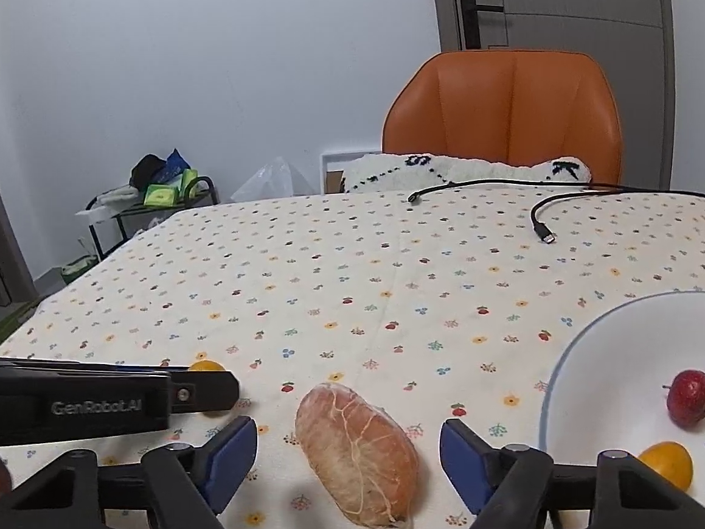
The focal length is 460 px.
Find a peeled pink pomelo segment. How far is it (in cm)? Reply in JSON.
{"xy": [362, 457], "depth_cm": 16.8}
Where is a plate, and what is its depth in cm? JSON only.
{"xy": [606, 391], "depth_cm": 16.4}
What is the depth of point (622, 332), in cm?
17.7
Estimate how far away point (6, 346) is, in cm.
32.0
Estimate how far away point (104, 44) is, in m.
1.592
